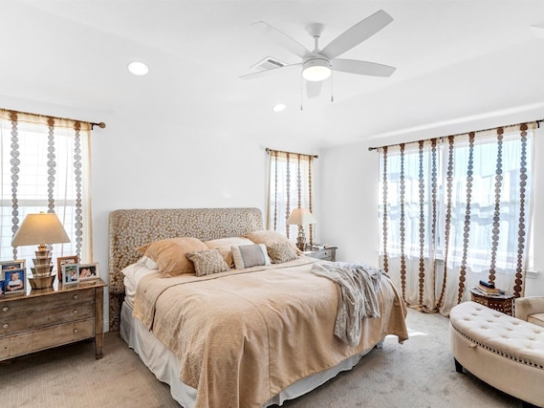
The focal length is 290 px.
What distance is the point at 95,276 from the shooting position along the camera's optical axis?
9.45 ft

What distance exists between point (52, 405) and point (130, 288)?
109 cm

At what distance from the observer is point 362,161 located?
500 centimetres

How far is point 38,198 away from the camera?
290cm

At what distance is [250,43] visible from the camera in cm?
255

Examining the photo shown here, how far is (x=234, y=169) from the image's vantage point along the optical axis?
4.48 meters

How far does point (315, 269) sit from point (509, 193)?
2.56 metres

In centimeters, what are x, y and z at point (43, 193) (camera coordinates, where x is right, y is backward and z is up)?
(-235, -293, 11)

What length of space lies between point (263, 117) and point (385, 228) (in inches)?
102

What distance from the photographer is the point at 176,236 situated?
144 inches

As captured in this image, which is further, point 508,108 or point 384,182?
point 384,182

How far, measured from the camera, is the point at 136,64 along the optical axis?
2752 mm

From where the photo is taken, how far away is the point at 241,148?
4550 mm

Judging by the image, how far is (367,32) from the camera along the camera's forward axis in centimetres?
185

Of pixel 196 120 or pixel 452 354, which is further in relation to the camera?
pixel 196 120

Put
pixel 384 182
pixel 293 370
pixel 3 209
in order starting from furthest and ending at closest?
pixel 384 182 → pixel 3 209 → pixel 293 370

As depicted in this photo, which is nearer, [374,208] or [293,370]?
[293,370]

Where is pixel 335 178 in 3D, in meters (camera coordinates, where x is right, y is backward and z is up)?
(1.16, -5.43, 0.48)

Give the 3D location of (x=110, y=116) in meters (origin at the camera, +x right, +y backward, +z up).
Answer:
(-1.88, -3.34, 1.02)

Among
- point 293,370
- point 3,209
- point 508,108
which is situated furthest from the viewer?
point 508,108

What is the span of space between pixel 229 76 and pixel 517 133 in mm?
3360

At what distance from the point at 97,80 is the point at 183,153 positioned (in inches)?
52.0

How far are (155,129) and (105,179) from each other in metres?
0.88
